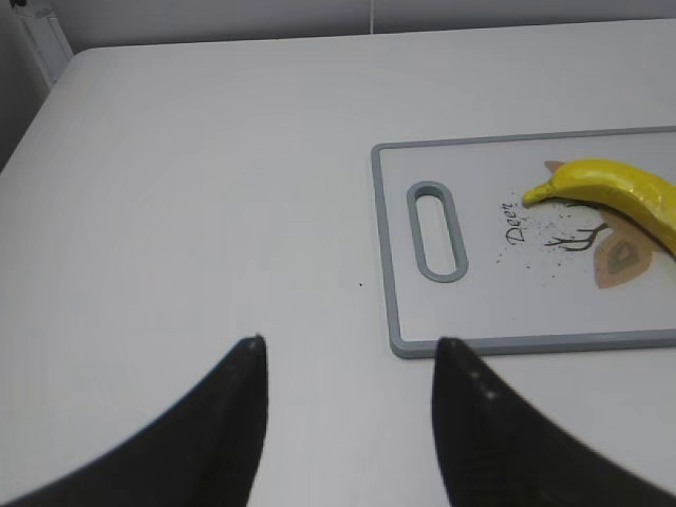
Input: What lateral offset do the fingertips have to make up to be aligned with the cutting board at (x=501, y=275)?
Output: My estimate is 122 mm right.
Input: Does the banana sit on the left-hand side of the gripper in this picture?
Output: No
Input: fingertips to the banana, forward component along the tool axis only?
Output: The banana is 309 mm ahead.
Input: Does the TCP fall short of the cutting board after 600 mm along its heading?
Output: No
